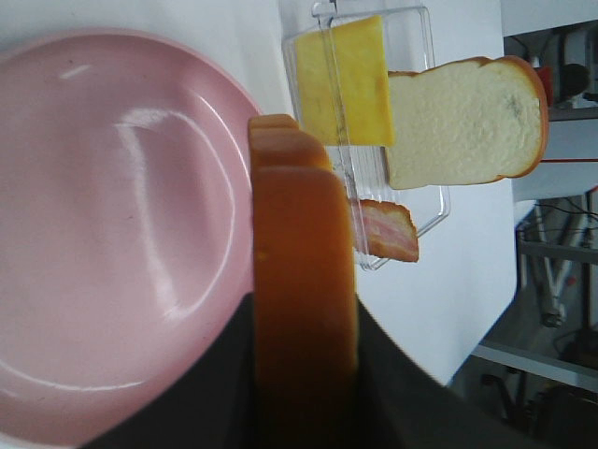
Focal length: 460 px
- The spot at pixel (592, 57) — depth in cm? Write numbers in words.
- two hundred seventy-seven centimetres
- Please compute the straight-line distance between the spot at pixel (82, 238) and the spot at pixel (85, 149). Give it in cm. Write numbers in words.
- five centimetres
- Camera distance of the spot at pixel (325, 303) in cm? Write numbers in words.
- eight centimetres
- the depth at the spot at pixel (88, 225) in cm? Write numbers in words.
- twenty-five centimetres
